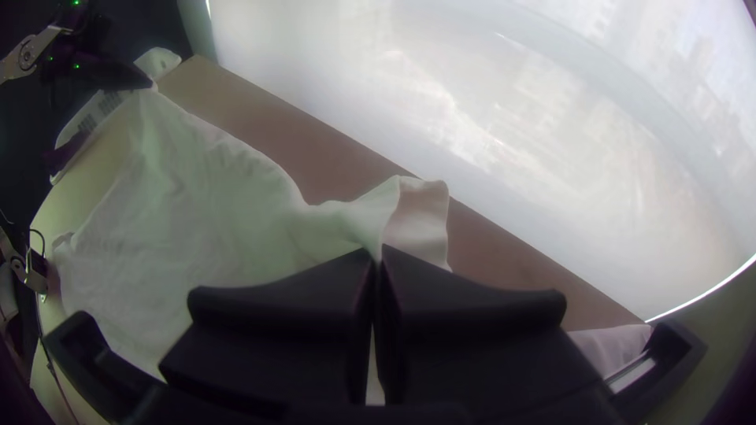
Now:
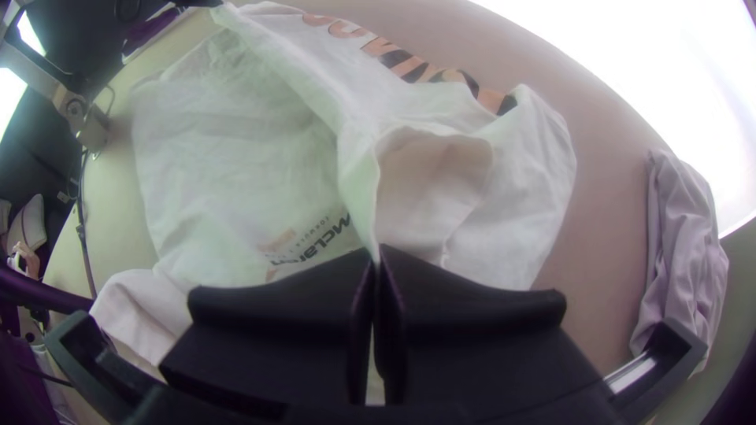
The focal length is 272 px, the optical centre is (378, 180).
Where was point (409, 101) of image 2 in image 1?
hidden
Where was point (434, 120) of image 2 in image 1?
hidden
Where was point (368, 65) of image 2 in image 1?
hidden
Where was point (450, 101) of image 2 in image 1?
hidden
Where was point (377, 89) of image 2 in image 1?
hidden
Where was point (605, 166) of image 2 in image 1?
hidden
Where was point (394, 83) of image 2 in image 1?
hidden
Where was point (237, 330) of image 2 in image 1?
on the gripper
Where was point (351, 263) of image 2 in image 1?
on the gripper
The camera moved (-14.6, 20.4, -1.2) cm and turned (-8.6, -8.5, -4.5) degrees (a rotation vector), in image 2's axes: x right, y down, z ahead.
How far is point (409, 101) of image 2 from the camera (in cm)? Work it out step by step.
Same point in image 1: hidden, so can't triangulate
Depth: about 24.3 cm
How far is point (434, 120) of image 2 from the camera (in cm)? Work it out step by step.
Same point in image 1: hidden, so can't triangulate
Depth: about 22.9 cm
